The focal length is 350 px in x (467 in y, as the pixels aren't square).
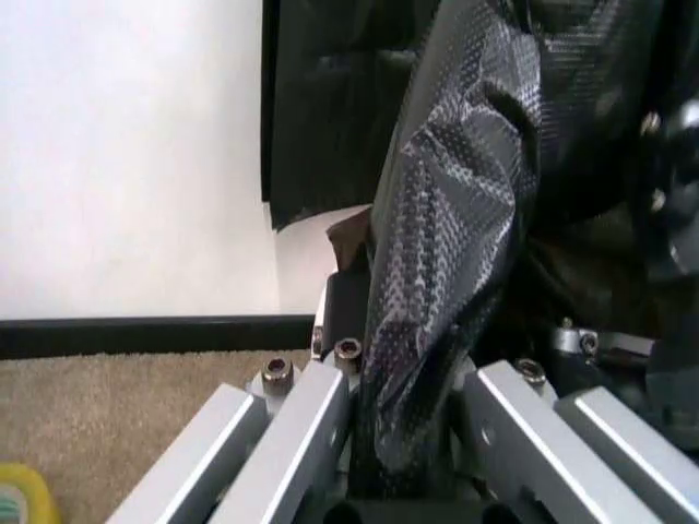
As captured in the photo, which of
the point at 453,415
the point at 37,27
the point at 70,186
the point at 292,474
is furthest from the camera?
the point at 70,186

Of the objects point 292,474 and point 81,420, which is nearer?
point 292,474

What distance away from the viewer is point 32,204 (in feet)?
1.309

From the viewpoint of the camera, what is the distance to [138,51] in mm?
355

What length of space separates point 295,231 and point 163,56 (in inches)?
8.47

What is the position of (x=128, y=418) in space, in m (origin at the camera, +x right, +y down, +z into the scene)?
(-0.284, 0.151, 0.454)

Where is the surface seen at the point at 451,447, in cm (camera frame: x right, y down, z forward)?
(2.7, 3.6, 9.3)

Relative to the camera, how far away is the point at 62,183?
0.396m

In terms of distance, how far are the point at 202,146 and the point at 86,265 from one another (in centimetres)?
19.7

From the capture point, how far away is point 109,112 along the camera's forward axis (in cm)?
37.4

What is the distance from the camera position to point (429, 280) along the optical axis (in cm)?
8.2

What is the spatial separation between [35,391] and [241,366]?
257 mm

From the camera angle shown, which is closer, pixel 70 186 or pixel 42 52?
pixel 42 52

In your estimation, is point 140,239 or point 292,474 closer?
point 292,474

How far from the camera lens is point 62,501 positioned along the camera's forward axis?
384mm

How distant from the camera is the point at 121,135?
1.268ft

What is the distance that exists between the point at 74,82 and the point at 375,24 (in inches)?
12.06

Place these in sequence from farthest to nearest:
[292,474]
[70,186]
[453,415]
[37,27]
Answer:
[70,186] > [37,27] > [453,415] > [292,474]

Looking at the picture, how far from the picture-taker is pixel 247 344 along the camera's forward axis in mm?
545

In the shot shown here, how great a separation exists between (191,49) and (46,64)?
0.138 m

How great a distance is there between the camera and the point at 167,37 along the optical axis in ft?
1.164

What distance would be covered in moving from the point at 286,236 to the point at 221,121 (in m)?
0.140

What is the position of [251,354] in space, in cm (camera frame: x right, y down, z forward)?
(-14.9, 10.6, 55.0)
